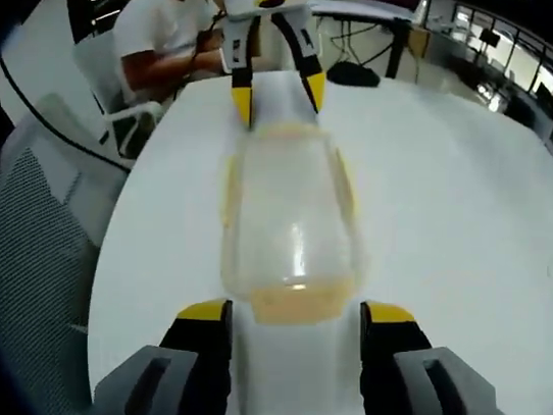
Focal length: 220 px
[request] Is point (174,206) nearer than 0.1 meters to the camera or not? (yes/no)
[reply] no
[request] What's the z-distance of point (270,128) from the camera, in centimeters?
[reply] 25.3 centimeters
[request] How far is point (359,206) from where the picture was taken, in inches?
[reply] 7.2 inches
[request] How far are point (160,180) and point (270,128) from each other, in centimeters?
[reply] 14.5 centimeters
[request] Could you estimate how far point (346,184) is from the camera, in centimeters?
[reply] 19.5 centimeters
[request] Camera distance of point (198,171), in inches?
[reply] 8.7 inches
